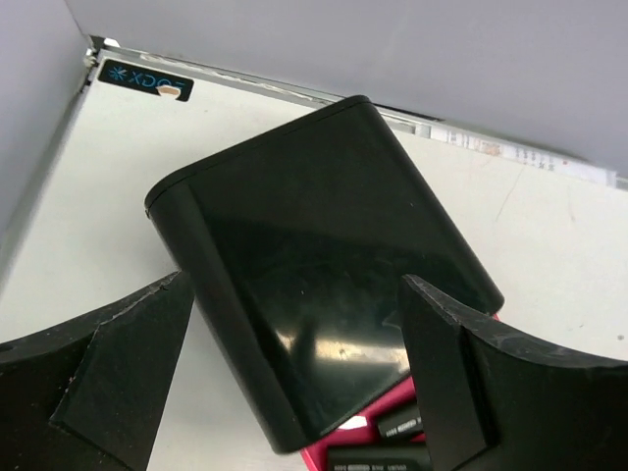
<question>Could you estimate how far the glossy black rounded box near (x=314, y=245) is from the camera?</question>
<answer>25.3 centimetres</answer>
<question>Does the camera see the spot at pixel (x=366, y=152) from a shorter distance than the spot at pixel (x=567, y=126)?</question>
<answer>yes</answer>
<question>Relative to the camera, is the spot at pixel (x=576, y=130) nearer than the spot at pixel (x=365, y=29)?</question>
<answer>no</answer>
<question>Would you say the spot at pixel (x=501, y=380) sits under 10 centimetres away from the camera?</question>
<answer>yes</answer>
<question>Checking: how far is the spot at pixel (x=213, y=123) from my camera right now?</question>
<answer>47.3 centimetres</answer>
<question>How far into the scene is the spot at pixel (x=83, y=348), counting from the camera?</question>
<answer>8.2 centimetres</answer>
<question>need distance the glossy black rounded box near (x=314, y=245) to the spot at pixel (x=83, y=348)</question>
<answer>18.0 centimetres</answer>
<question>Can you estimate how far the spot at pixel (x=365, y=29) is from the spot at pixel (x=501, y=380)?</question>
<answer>44.8 centimetres</answer>
